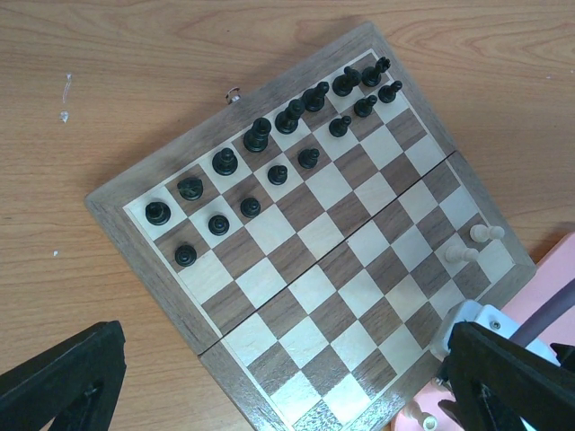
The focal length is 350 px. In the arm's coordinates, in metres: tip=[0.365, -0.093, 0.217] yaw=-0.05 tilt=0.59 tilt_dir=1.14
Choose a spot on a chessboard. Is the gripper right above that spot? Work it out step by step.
Chessboard: pixel (296, 231)
Where the gripper would land: (230, 287)
Error right in the image ≈ 0.053 m
Error up in the image ≈ 0.044 m
Image right, in the arm's axes = (cos(yaw), sin(yaw)) = (cos(-0.05), sin(-0.05)) = (0.999, -0.050)
Image up, in the arm's axes = (-sin(yaw), cos(yaw)) = (0.050, 0.999)
Move = error right × image right + error up × image up = 0.053 × (0.999, -0.050) + 0.044 × (0.050, 0.999) = (0.055, 0.041) m
Goal = tip + move = (0.365, -0.093) + (0.055, 0.041) = (0.420, -0.052) m
Length of the move = √(0.055² + 0.041²) = 0.069 m
Lined up (within 0.02 m)? 0.069 ≥ 0.02, so no
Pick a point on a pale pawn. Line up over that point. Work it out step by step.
Pale pawn: pixel (480, 233)
Where the gripper would land: (230, 287)
Error right in the image ≈ 0.219 m
Error up in the image ≈ 0.043 m
Image right, in the arm's axes = (cos(yaw), sin(yaw)) = (cos(-0.05), sin(-0.05)) = (0.999, -0.050)
Image up, in the arm's axes = (-sin(yaw), cos(yaw)) = (0.050, 0.999)
Move = error right × image right + error up × image up = 0.219 × (0.999, -0.050) + 0.043 × (0.050, 0.999) = (0.221, 0.032) m
Goal = tip + move = (0.365, -0.093) + (0.221, 0.032) = (0.586, -0.061) m
Length of the move = √(0.221² + 0.032²) = 0.223 m
Already lined up (within 0.02 m)? 0.223 ≥ 0.02, so no
